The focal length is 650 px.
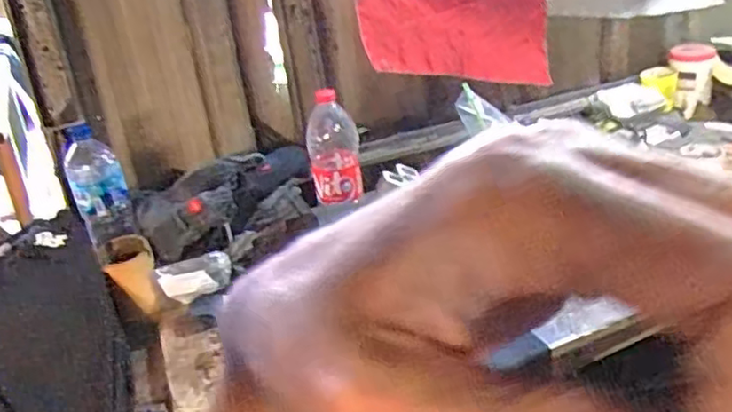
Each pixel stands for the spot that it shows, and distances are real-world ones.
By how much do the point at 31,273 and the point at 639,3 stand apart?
1511 millimetres

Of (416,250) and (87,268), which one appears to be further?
(87,268)

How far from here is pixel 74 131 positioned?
3.980 feet

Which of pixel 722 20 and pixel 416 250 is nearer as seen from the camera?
pixel 416 250

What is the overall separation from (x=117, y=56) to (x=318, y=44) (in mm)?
430

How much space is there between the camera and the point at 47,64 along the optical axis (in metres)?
1.320

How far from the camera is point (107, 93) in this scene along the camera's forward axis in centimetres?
139.9

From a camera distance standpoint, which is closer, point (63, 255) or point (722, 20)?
point (63, 255)

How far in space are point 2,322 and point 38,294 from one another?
7.7 cm

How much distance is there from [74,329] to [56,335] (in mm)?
31

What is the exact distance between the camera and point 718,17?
6.273ft

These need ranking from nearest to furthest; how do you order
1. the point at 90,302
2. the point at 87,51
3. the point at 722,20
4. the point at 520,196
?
the point at 520,196
the point at 90,302
the point at 87,51
the point at 722,20

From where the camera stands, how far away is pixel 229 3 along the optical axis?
1.386m

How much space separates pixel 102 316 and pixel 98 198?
0.718ft

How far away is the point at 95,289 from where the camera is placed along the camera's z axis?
41.69 inches

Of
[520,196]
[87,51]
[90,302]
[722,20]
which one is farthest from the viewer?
[722,20]

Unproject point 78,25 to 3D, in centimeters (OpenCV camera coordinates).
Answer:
(-58.7, -36.8, 131.6)

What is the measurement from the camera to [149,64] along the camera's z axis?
1394 mm

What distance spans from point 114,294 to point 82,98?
1.714 ft

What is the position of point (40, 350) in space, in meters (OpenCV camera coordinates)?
(-0.534, 0.236, 1.062)

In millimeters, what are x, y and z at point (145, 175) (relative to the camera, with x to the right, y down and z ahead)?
(-499, -69, 1463)

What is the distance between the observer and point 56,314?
106.4 cm

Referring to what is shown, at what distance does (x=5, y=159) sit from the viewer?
1.374m
